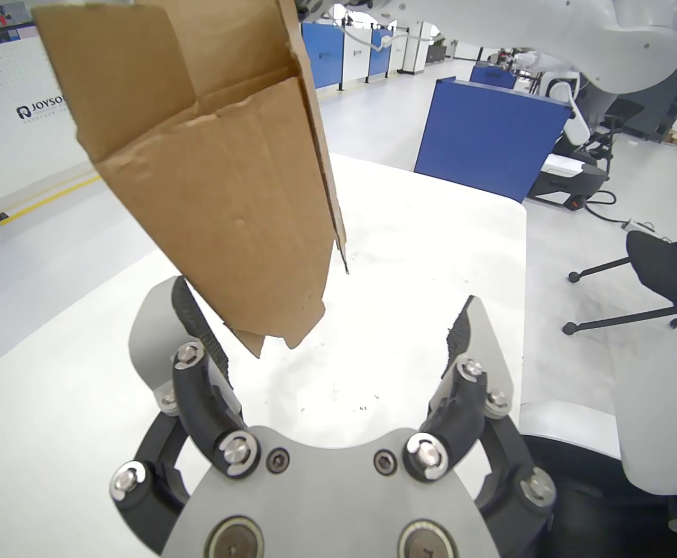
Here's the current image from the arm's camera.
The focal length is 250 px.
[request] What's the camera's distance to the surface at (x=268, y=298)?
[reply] 129 millimeters
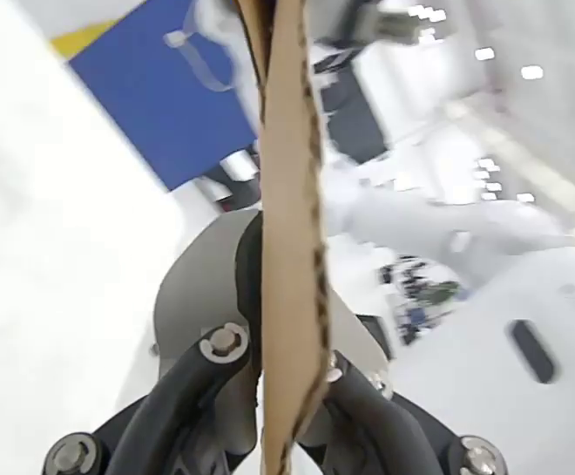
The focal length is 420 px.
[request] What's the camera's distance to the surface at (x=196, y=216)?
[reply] 2597 millimeters
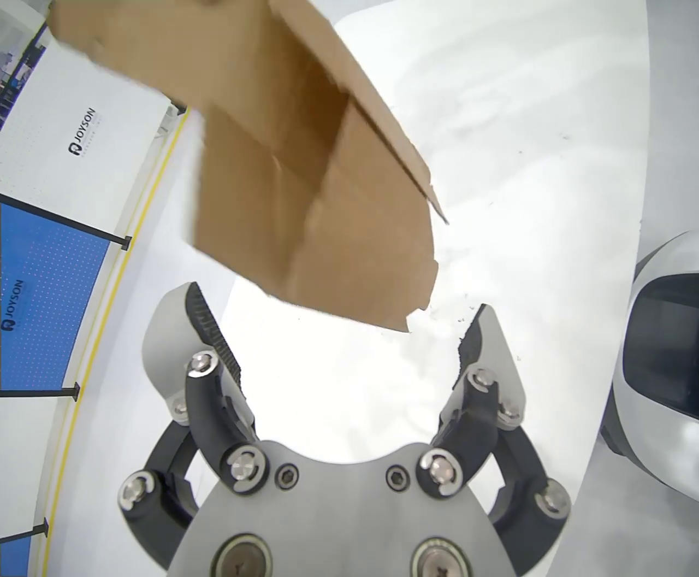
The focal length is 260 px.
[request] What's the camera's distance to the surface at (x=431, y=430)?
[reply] 316 millimeters
